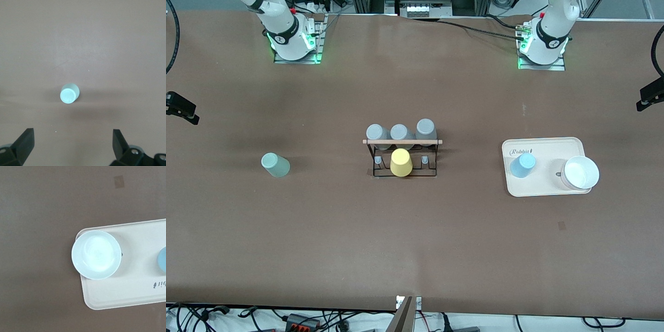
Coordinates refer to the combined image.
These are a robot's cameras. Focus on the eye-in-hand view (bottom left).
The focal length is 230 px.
The white bowl at pixel [96, 254] is approximately 4.7 inches in width.
From where the picture was taken, the tray at pixel [138, 292] is about 24.1 inches away.
In this image, the depth of the white bowl at pixel [96, 254] is roughly 22.7 inches.
